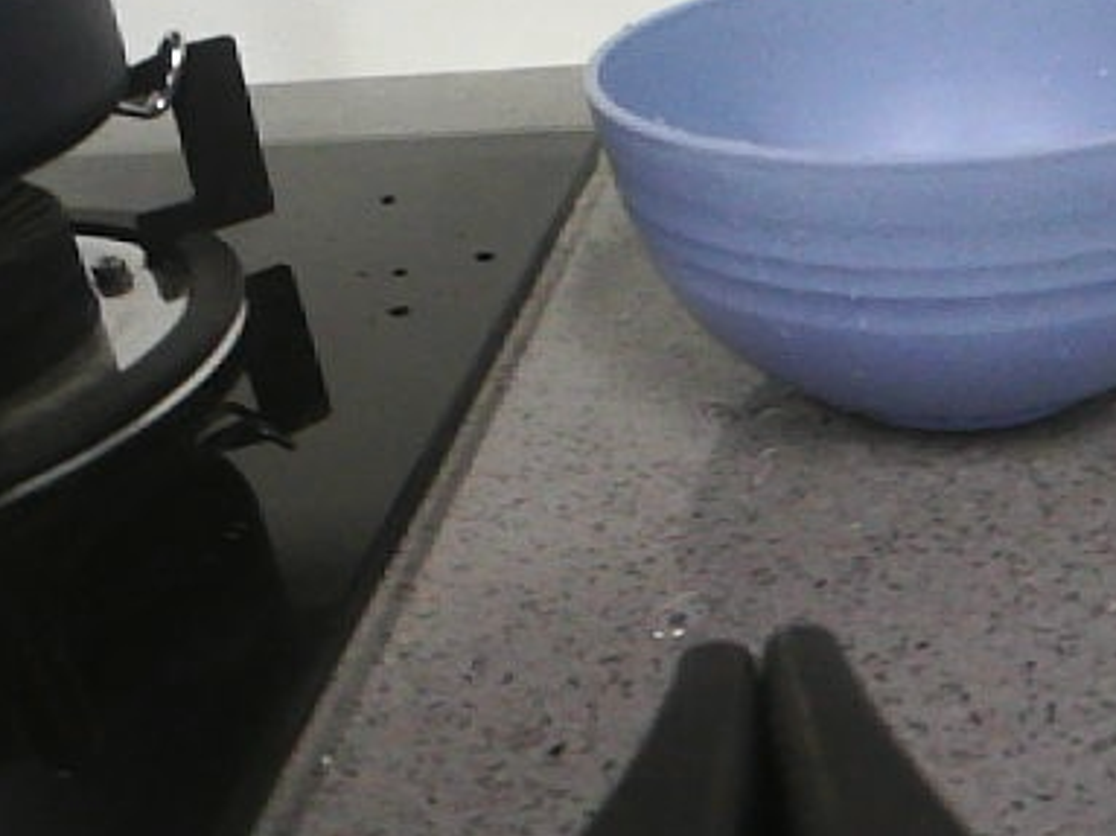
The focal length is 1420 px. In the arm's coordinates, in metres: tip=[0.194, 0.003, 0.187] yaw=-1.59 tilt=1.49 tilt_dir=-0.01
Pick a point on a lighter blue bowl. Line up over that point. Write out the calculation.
Lighter blue bowl: at (954, 190)
Where the gripper would land: below the picture
Error right in the picture ≈ 0.031 m
Error up in the picture ≈ 0.123 m
Picture right, in the arm's axes = (cos(yaw), sin(yaw)) = (cos(-1.59), sin(-1.59)) = (-0.019, -1.000)
Picture up, in the arm's axes = (-sin(yaw), cos(yaw)) = (1.000, -0.019)
Move = error right × picture right + error up × picture up = 0.031 × (-0.019, -1.000) + 0.123 × (1.000, -0.019) = (0.122, -0.033) m
New position = tip + move = (0.194, 0.003) + (0.122, -0.033) = (0.316, -0.030) m
Distance to move = √(0.122² + (-0.033)²) = 0.126 m
Already lined up (within 0.02 m)? 0.126 ≥ 0.02, so no
